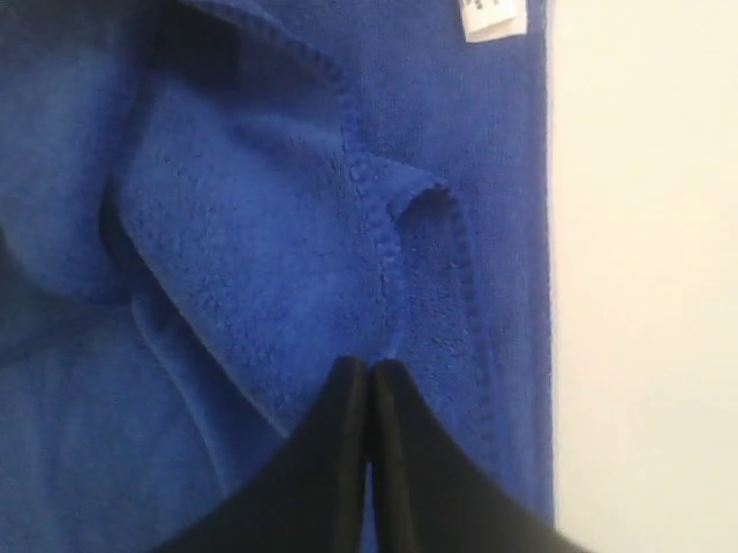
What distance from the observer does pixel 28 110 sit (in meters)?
0.187

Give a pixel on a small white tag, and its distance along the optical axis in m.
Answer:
[495,17], 0.163 m

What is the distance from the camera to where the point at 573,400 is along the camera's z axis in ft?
0.519

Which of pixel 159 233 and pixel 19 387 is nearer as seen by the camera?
pixel 159 233

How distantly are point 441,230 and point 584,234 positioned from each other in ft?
0.129

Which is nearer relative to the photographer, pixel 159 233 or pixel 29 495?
pixel 159 233

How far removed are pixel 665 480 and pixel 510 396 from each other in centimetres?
4.4

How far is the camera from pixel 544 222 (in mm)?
160

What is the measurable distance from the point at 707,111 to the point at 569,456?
0.326 ft

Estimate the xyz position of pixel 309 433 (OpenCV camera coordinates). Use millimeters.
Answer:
(-9, 27, 86)

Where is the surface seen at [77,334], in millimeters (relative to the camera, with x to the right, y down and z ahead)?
(-105, 29, 207)

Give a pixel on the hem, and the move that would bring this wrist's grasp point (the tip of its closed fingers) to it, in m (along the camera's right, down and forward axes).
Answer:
[374, 230], offset (0.002, -0.038, 0.045)

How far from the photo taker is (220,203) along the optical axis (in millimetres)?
174

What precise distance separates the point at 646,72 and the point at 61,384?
0.712ft

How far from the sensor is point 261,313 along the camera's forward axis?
0.541 ft

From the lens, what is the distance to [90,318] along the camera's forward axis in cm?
20.5

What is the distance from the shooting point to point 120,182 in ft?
0.607

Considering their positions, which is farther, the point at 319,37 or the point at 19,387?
the point at 19,387

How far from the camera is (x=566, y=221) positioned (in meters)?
0.160
